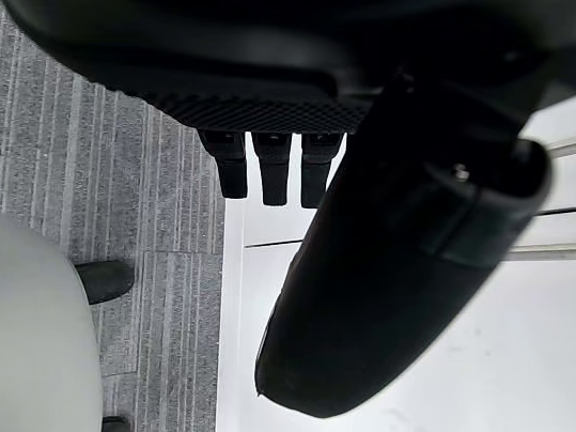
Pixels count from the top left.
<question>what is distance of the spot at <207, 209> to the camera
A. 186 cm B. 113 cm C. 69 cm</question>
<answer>C.</answer>
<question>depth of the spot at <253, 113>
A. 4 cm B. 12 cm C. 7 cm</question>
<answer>C.</answer>
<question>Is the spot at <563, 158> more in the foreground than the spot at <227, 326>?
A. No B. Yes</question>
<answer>B.</answer>
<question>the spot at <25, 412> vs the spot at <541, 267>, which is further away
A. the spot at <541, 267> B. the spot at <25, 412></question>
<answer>A.</answer>
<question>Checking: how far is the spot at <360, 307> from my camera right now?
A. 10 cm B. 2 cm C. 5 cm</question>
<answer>C.</answer>
